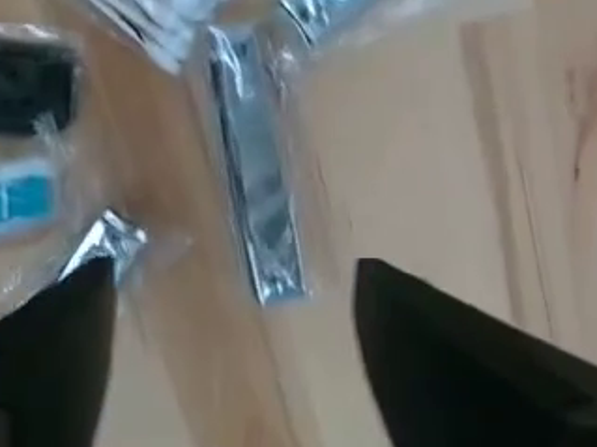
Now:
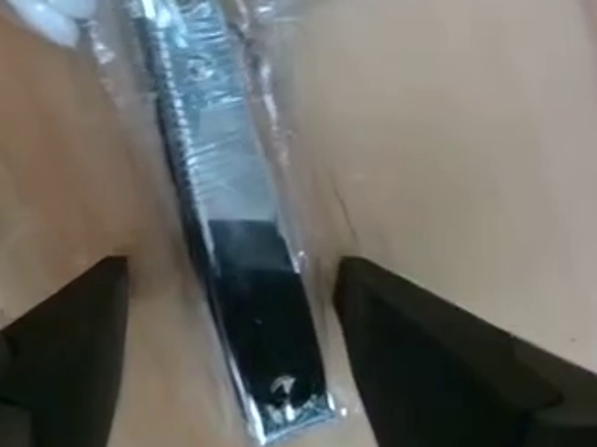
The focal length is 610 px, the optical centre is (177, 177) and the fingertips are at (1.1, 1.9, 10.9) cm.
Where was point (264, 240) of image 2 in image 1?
[272, 187]
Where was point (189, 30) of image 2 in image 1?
[242, 72]
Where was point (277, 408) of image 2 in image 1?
[273, 285]
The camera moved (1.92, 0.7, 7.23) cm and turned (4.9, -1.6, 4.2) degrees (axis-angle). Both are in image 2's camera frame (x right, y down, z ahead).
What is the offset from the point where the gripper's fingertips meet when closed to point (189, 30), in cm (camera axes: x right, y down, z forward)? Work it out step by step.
Match in image 1: (242, 72)
Lens distortion: small
Corrected for the turn = (242, 72) rotated by (-4.9, 1.6, -4.2) degrees = (253, 120)
Disparity in y = 120 − 30 = 90 px
Pixels from centre = 120 − 177 = -57 px
Depth = (focal length × move down − pixels from centre × move ahead) ÷ disparity = (610 × 0.7 − (-57) × 7.23) ÷ 90 = (427 − (-412.11)) ÷ 90 = 839.11 ÷ 90 = 9.3 cm
Right of the camera = (x − centre x) × depth ÷ focal length = (189 − 177) × 9.3 ÷ 610 = 0.2 cm
Down from the camera = (y − centre y) × depth ÷ focal length = (30 − 177) × 9.3 ÷ 610 = -2.2 cm
Offset = (right, down, depth) − fingertips = (0.2, -2.2, 9.3) − (1.1, 1.9, 10.9) = (-0.9, -4.1, -1.6) cm
Between the fingers? no
